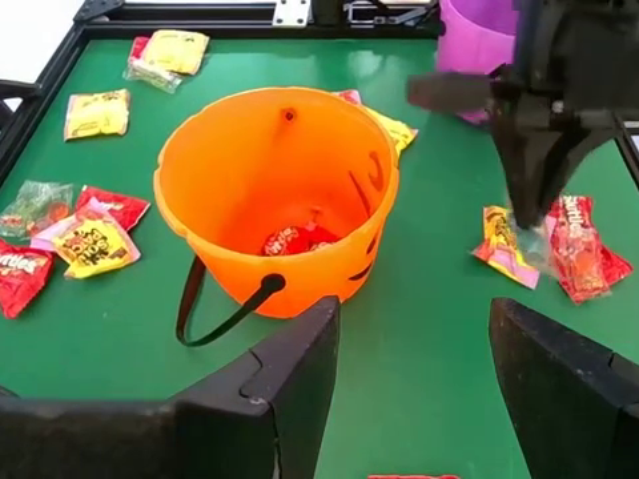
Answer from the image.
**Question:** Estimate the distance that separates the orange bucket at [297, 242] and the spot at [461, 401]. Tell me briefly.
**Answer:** I'd say 19.8 cm.

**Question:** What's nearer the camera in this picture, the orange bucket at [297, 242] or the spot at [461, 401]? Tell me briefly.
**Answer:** Closer: the spot at [461, 401]

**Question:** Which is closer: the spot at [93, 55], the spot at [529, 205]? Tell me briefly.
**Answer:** The spot at [529, 205], by the look of it.

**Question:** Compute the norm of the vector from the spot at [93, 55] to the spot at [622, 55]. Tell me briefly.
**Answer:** Just about 67.8 cm.

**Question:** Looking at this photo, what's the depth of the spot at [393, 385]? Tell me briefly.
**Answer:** Close to 35.3 cm.

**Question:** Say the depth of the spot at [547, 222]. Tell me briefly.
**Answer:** The camera is 41.7 cm from the spot at [547, 222].

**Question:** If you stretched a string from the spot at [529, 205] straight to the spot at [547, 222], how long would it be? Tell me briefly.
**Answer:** Around 16.0 cm, point to point.

